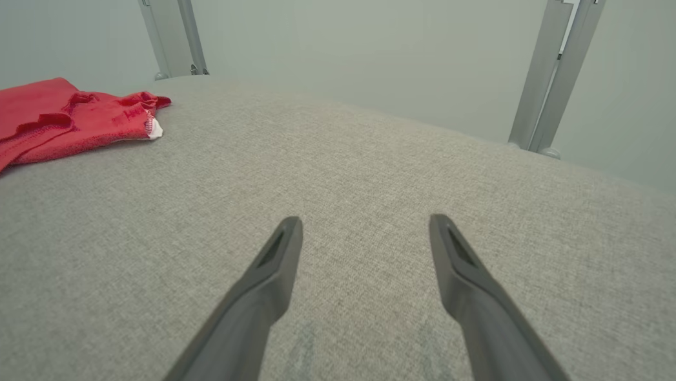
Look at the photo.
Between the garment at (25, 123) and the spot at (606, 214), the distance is 478 mm.
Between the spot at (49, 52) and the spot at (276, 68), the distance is 582 mm.
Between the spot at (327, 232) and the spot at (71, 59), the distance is 1057 mm.
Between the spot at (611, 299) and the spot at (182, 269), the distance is 205 mm.
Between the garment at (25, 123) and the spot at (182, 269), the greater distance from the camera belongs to the garment at (25, 123).
